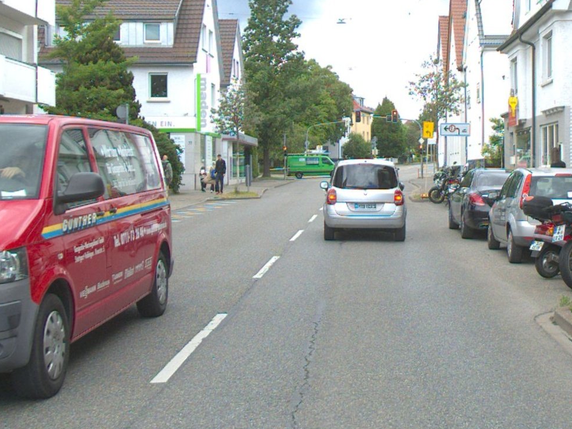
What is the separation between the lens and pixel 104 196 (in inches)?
292

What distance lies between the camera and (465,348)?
797 cm

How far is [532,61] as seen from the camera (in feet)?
119

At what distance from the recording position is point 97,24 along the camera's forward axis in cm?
4727

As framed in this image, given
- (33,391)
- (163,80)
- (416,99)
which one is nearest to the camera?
(33,391)

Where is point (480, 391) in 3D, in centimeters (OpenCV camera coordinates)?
(133, 116, 644)

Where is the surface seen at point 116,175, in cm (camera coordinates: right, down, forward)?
(-130, -29, 752)

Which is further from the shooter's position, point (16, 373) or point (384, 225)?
point (384, 225)

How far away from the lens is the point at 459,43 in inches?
2446

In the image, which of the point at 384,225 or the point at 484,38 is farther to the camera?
the point at 484,38

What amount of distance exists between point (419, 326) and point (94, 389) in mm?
3364

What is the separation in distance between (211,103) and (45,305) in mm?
46796

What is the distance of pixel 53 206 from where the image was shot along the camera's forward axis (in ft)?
23.0

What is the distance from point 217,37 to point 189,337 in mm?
52917

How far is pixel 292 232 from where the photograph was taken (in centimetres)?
2142

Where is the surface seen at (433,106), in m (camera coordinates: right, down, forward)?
(6.24, -4.36, 39.48)

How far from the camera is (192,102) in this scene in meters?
52.7

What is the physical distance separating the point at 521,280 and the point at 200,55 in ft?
144

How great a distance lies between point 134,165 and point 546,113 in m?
25.9

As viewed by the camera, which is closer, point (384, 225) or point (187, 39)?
point (384, 225)

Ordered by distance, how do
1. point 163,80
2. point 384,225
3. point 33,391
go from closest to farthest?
point 33,391 < point 384,225 < point 163,80

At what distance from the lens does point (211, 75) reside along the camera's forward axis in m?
58.2

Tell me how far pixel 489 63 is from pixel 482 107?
100 inches
